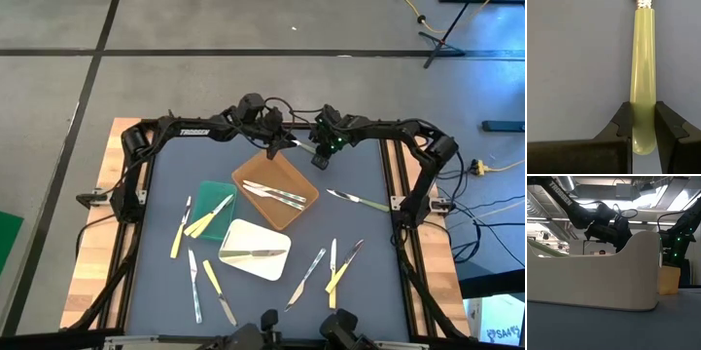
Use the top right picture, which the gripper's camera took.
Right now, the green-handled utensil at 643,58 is 0.04 meters from the gripper tips.
